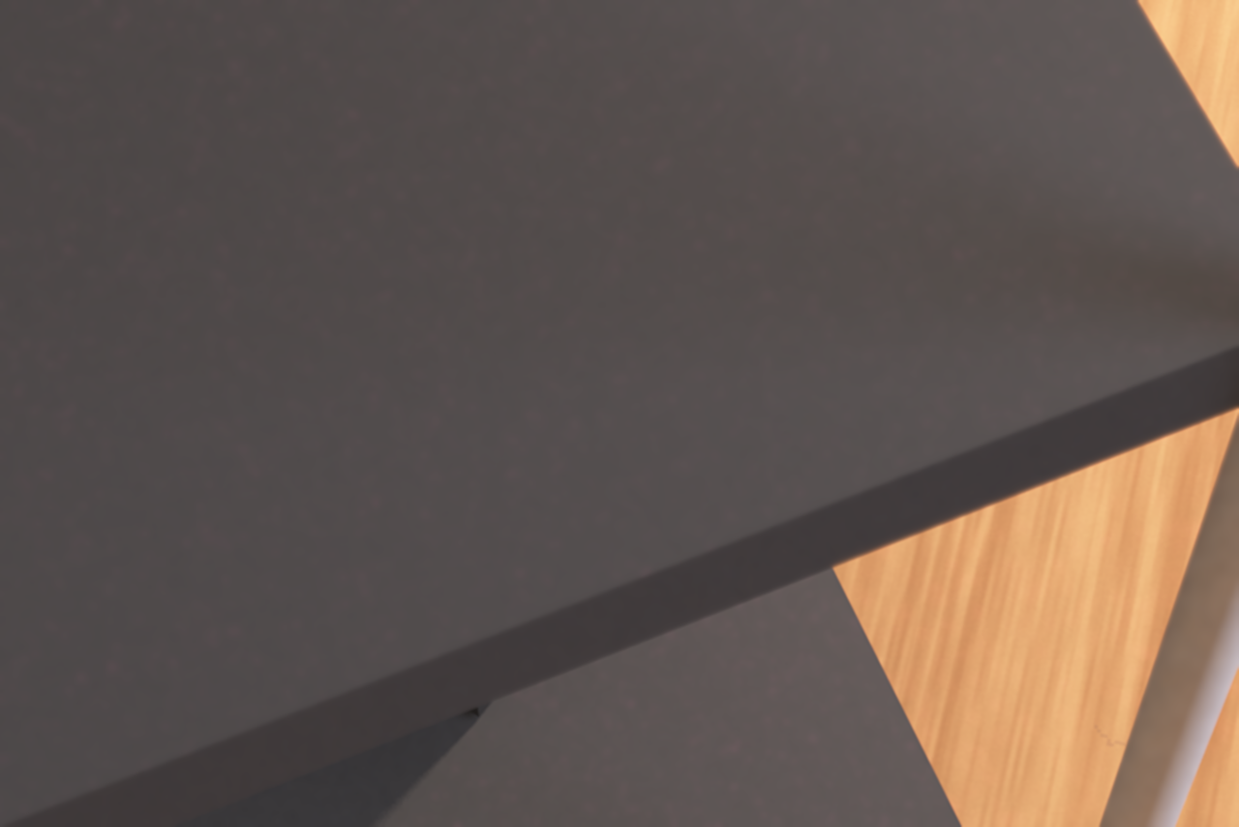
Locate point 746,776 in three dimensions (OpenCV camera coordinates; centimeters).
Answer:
(2.1, 6.1, 55.4)

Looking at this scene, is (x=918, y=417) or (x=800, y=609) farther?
(x=800, y=609)

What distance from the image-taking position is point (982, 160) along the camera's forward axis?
0.33 metres

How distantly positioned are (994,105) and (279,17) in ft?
0.24

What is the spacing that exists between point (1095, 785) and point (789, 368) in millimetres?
263

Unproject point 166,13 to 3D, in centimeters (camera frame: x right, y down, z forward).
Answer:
(-4.7, -4.2, 34.4)

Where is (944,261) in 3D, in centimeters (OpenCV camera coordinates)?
(3.2, -1.5, 32.9)

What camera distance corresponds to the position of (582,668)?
22.20 inches

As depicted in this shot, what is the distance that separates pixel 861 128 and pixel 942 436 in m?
0.04

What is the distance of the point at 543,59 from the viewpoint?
1.117 ft

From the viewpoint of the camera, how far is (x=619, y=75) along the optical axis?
34.0cm

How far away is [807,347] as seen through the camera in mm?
325

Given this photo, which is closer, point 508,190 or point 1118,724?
point 508,190

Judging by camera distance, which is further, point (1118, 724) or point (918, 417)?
point (1118, 724)

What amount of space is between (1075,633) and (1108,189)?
259mm

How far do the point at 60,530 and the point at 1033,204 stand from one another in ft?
0.33

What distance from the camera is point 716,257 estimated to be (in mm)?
329

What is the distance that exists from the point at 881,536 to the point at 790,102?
0.150 ft

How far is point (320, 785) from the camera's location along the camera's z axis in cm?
55.4

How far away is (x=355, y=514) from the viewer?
317 mm

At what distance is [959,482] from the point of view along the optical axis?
0.33 meters
